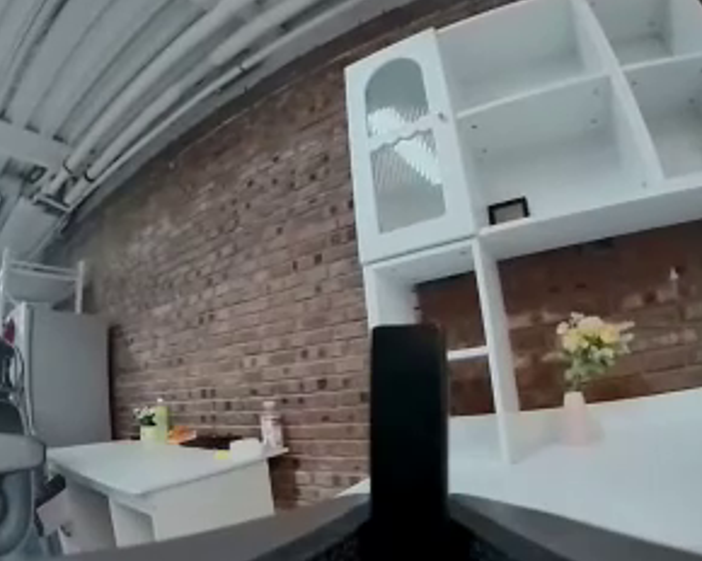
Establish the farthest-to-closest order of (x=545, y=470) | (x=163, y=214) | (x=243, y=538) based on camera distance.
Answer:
(x=163, y=214)
(x=545, y=470)
(x=243, y=538)

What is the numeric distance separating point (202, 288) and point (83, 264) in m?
1.595

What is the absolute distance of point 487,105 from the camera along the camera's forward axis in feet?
2.629

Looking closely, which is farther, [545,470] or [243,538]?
[545,470]

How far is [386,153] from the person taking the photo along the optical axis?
0.929 metres

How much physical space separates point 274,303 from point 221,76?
4.051ft

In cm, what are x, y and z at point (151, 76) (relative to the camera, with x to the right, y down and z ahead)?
(-102.7, -103.0, 166.8)

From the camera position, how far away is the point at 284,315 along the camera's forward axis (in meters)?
1.443

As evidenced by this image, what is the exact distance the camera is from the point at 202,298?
5.760 ft

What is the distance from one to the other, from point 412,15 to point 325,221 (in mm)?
988

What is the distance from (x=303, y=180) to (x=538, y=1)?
3.481 feet

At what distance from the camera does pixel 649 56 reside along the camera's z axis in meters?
0.781

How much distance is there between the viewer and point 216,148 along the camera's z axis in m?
1.930

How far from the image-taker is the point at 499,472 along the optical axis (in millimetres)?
606

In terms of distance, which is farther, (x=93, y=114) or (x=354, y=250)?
(x=93, y=114)

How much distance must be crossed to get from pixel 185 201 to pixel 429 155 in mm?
1606

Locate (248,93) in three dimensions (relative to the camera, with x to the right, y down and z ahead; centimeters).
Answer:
(-57.5, -101.5, 189.3)

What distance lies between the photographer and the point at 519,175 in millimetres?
954

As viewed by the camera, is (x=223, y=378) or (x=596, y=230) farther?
(x=223, y=378)

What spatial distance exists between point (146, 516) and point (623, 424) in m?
1.401

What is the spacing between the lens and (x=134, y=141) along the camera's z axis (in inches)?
85.85

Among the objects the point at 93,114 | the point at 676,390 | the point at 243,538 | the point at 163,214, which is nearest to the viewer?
the point at 243,538

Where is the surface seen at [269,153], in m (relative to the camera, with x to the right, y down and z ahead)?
(-0.382, -0.587, 1.671)
